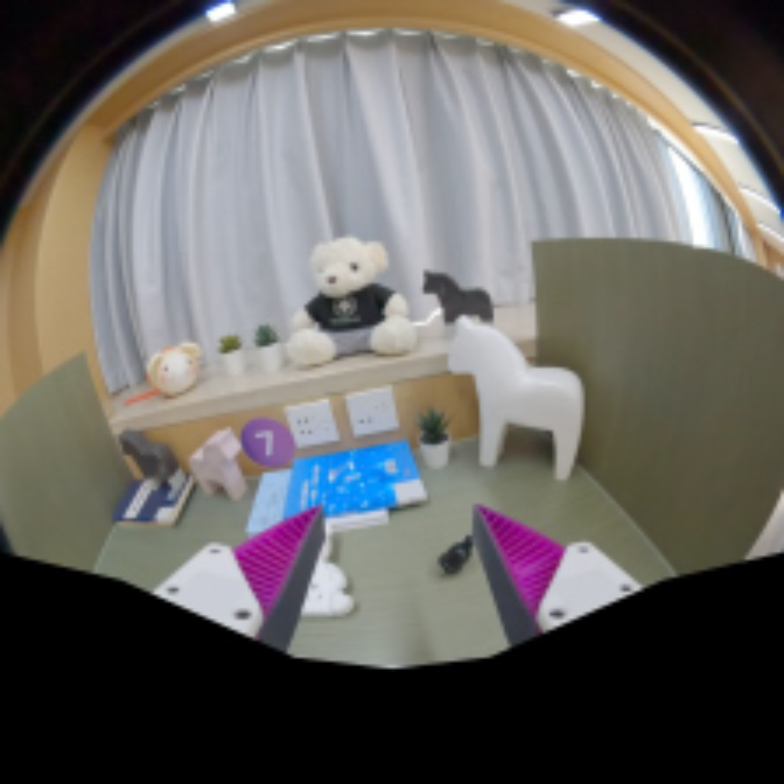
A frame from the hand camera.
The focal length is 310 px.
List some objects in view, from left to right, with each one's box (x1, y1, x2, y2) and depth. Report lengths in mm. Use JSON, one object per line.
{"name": "dark gray figurine", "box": [119, 430, 178, 483], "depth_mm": 481}
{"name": "round plush toy", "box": [126, 343, 203, 406], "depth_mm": 549}
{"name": "green potted plant", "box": [217, 336, 245, 374], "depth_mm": 633}
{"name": "purple round sign", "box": [242, 416, 294, 466], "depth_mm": 571}
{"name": "blue book", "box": [245, 469, 290, 536], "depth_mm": 511}
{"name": "green potted plant", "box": [256, 326, 284, 371], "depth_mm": 602}
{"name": "blue book", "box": [284, 441, 427, 518], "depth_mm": 516}
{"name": "round plush toy", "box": [287, 238, 416, 368], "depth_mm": 579}
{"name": "white plush toy", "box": [301, 522, 354, 616], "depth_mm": 309}
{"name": "green potted plant", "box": [416, 406, 452, 469], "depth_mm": 550}
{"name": "black horse figurine", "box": [424, 273, 494, 322], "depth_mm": 592}
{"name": "small black object", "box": [438, 536, 472, 574], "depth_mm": 336}
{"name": "white horse figurine", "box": [448, 315, 584, 480], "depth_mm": 452}

